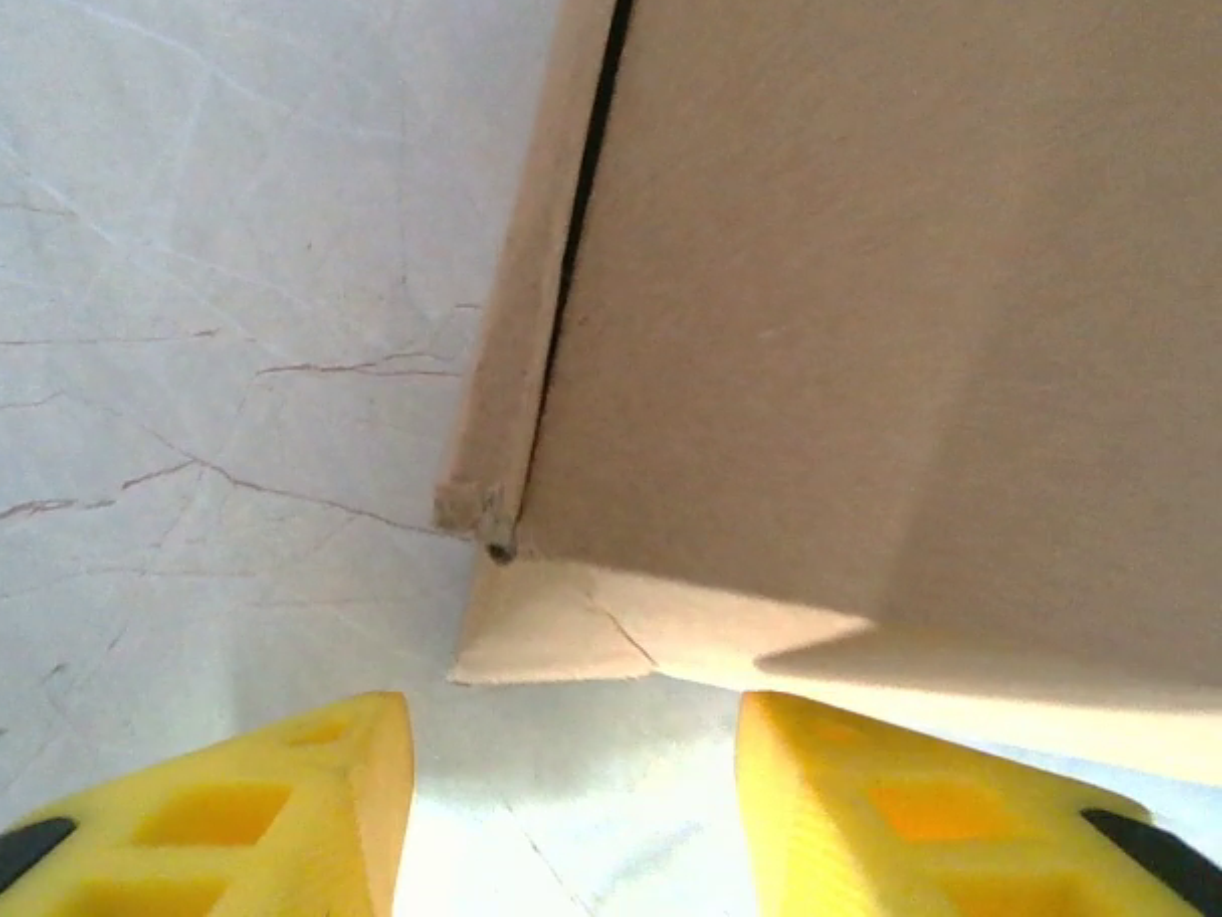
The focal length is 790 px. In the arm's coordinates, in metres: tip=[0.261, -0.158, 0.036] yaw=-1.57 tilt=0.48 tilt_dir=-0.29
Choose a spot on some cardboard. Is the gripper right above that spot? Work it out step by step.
Cardboard: pixel (871, 445)
Spot straight below the gripper: (553, 685)
Error right in the picture ≈ 0.018 m
Error up in the picture ≈ 0.034 m
Picture right, in the arm's axes = (cos(yaw), sin(yaw)) = (cos(-1.57), sin(-1.57)) = (0.001, -1.000)
Picture up, in the arm's axes = (-sin(yaw), cos(yaw)) = (1.000, 0.001)
Move = error right * picture right + error up * picture up = 0.018 * (0.001, -1.000) + 0.034 * (1.000, 0.001) = (0.034, -0.018) m
Goal = tip + move = (0.261, -0.158) + (0.034, -0.018) = (0.295, -0.176) m
Distance to move = sqrt(0.034^2 + (-0.018)^2) = 0.038 m
Lined up (within 0.02 m)? 0.038 >= 0.02, so no
